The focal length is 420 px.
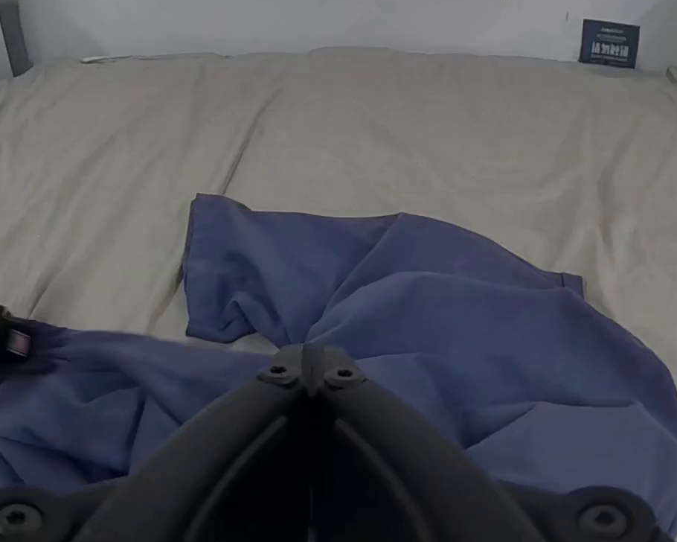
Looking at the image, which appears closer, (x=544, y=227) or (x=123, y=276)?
(x=123, y=276)

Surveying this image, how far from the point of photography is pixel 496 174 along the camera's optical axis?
1.512 feet

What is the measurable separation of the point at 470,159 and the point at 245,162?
0.274 meters

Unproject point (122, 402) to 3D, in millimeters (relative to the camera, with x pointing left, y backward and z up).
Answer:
(139, -254, -94)

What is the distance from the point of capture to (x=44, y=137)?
1.895ft

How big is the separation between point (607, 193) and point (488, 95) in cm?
32.7

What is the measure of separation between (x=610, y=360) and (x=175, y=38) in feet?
4.125

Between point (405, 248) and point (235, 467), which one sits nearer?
point (235, 467)

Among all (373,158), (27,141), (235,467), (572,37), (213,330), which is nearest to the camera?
(235,467)

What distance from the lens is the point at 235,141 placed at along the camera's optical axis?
53.5cm

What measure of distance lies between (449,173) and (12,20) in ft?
5.342

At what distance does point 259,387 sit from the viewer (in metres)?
0.095

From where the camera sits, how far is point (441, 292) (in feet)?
0.925

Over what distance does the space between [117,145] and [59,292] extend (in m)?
0.301

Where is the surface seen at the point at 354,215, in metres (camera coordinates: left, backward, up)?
(-0.016, -0.408, 0.053)

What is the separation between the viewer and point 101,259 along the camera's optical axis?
0.361 m

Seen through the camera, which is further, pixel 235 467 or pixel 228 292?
pixel 228 292

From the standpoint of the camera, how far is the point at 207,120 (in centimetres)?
59.1

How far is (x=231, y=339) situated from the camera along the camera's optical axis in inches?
12.06

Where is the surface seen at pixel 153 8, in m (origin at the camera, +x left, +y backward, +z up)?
(0.543, -0.978, 0.739)

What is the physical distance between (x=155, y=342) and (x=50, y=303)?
0.416 feet

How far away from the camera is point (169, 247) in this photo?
0.376 metres

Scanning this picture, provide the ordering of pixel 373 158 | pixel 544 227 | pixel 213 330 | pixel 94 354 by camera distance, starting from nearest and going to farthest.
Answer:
1. pixel 94 354
2. pixel 213 330
3. pixel 544 227
4. pixel 373 158
